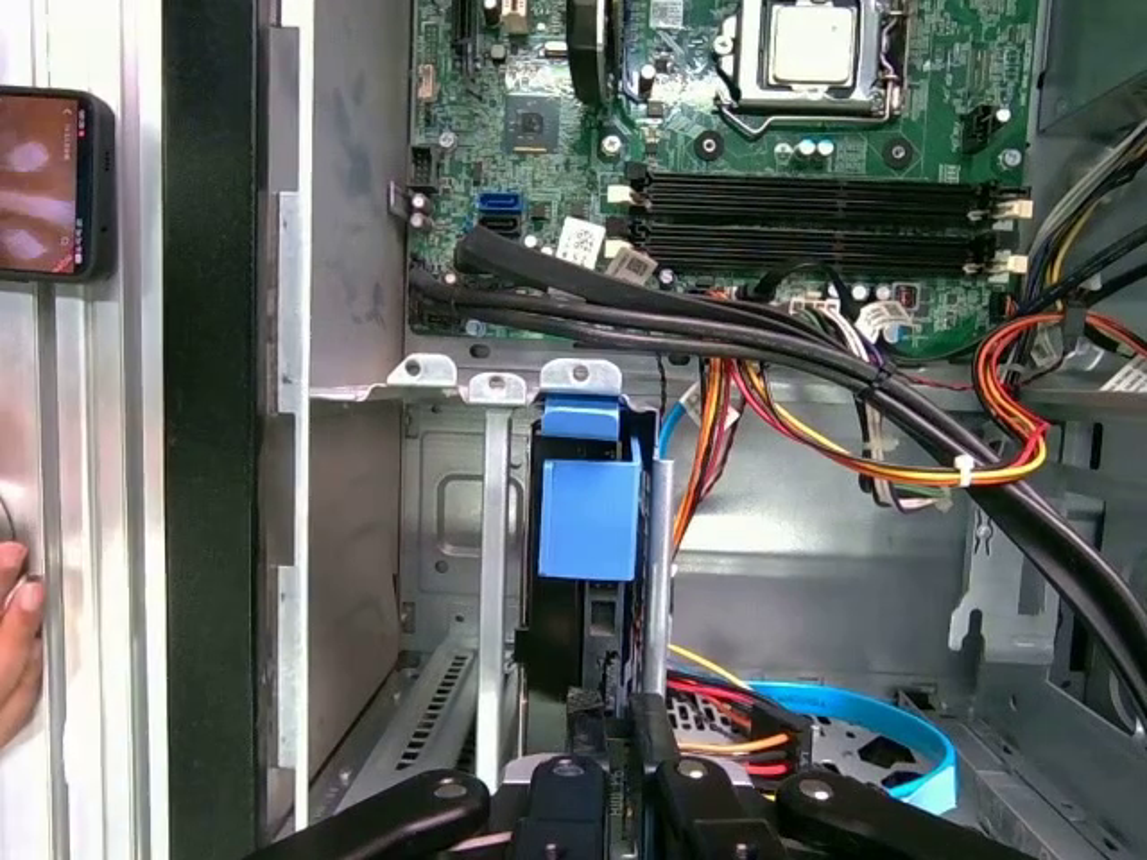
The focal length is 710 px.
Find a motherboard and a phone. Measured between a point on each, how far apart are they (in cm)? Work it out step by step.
Motherboard: at (714, 142), depth ≈ 28.5 cm
Phone: at (58, 133), depth ≈ 30.0 cm
Offset in the image plane ≈ 27.7 cm
Depth offset = 30.0 - 28.5 = 1.5 cm
Distance = sqrt(offset in the image plane^2 + depth offset^2) = sqrt(27.7^2 + 1.5^2) = 27.7 cm
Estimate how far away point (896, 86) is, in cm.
28.0
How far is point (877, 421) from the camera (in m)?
0.24
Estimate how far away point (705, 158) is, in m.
0.29
